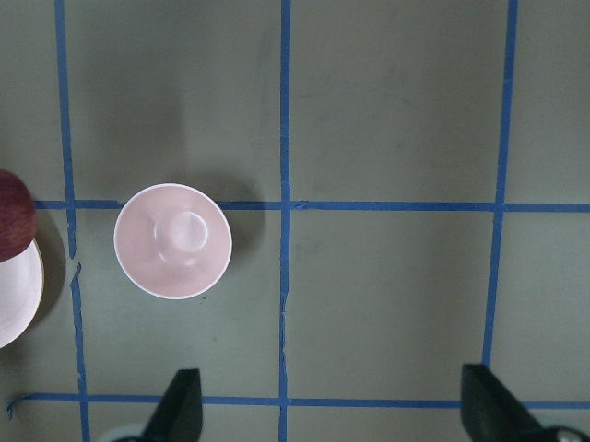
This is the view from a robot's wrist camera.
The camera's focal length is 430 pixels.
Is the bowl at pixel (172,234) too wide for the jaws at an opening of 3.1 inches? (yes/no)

Yes.

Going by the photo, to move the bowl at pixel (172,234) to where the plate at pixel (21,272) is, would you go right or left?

Left.

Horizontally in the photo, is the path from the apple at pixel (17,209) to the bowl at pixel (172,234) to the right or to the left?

Right.

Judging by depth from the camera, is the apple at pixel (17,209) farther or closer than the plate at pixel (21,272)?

Closer.

